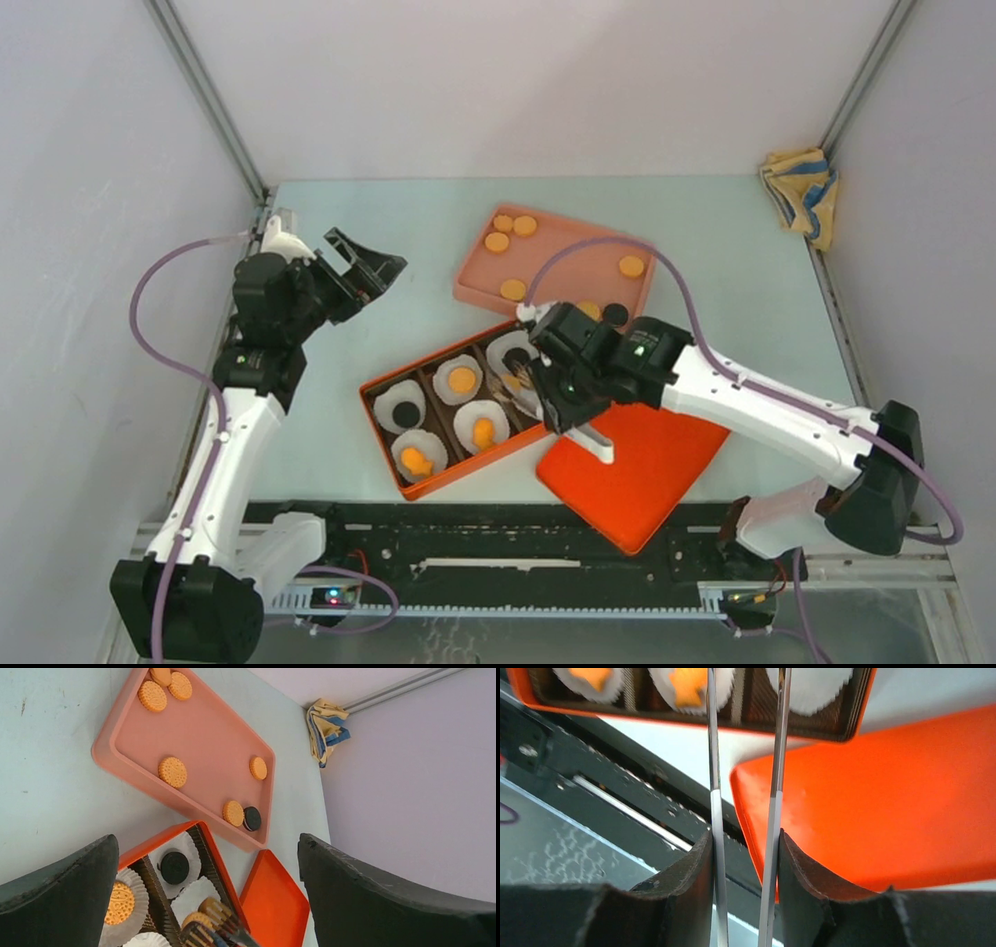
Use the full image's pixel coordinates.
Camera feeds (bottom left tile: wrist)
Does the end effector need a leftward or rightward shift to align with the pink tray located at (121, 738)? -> left
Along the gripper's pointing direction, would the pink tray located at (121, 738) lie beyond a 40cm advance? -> no
